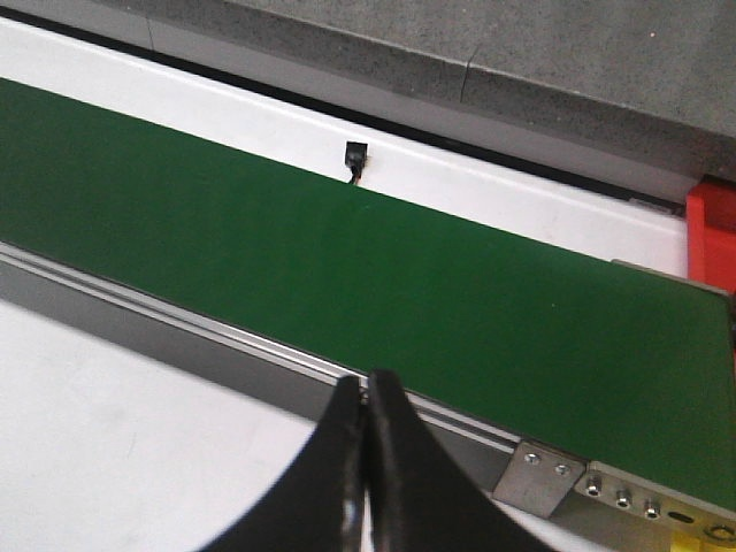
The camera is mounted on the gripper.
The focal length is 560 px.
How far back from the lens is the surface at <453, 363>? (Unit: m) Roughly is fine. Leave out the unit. 0.31
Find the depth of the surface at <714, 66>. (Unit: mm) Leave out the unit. 531
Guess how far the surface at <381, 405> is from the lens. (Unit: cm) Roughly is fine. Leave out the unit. 10
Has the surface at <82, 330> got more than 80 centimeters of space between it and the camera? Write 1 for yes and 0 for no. 0
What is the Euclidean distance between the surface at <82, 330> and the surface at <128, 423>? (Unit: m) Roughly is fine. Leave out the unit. 0.08
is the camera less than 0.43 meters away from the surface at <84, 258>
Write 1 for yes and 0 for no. 1
